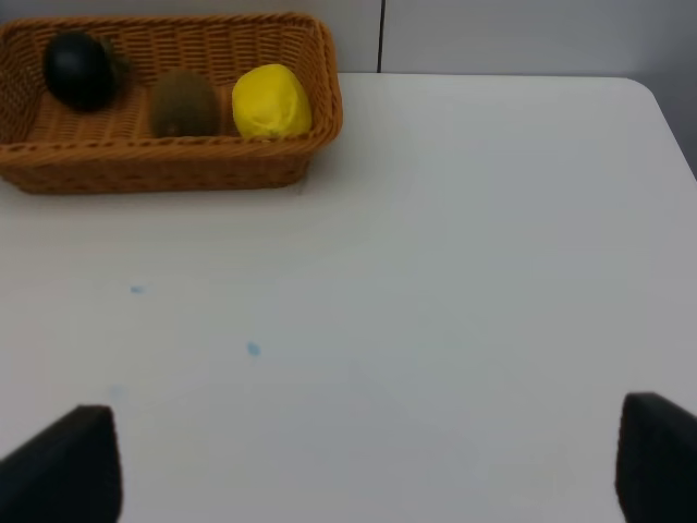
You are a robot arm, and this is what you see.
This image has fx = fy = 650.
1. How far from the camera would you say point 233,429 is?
365 millimeters.
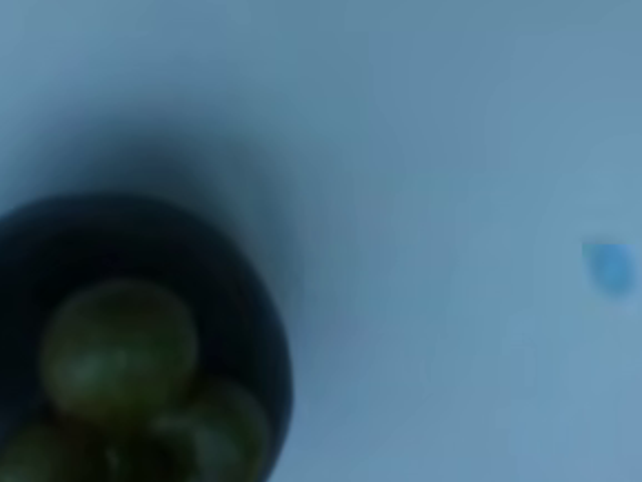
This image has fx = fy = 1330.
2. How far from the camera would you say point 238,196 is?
245 millimeters.
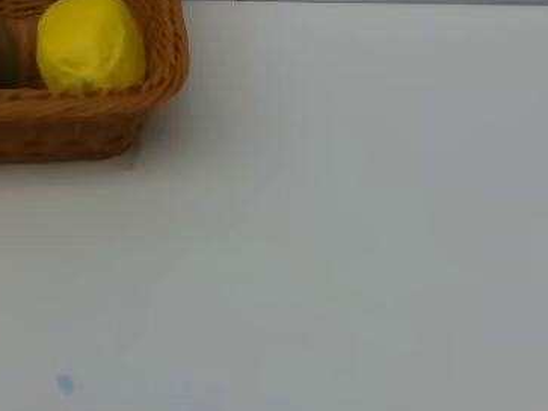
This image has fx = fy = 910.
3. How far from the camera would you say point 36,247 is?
445 millimeters.
